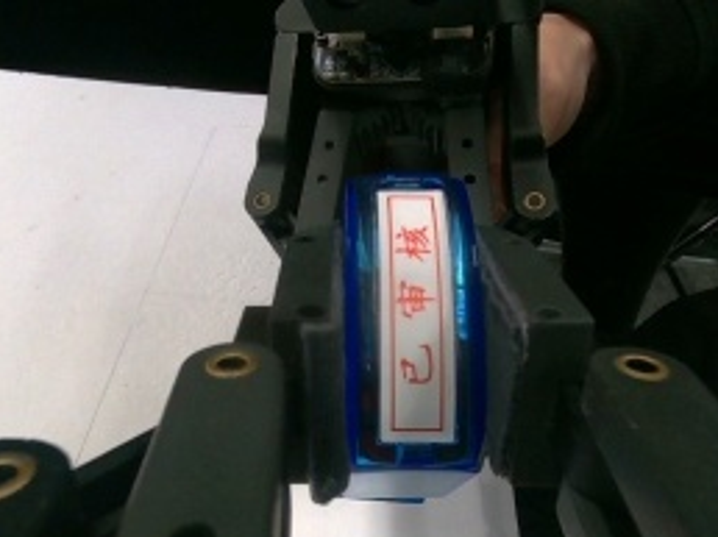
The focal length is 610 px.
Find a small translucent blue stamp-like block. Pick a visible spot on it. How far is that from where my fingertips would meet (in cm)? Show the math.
Where the fingertips would meet: pixel (388, 307), depth: about 10.8 cm
Small translucent blue stamp-like block: pixel (413, 271), depth: about 11.1 cm
Ahead = object depth - fingertip depth = 11.1 - 10.8 = 0.3 cm
Right of the fingertips: about 0.5 cm
Down from the fingertips: about -0.7 cm
Total distance = sqrt(ahead^2 + right^2 + down^2) = sqrt(0.3^2 + 0.5^2 + (-0.7)^2) = 0.9 cm
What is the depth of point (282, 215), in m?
0.164
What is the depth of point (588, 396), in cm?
8.0
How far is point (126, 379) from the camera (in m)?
0.303
